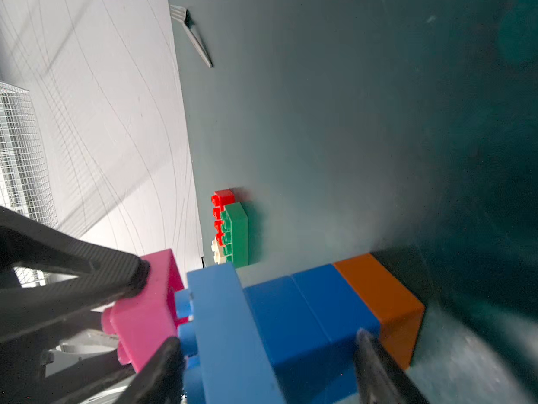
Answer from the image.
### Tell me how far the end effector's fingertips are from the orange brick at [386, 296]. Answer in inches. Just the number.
1.9

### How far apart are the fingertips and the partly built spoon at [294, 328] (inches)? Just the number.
0.6

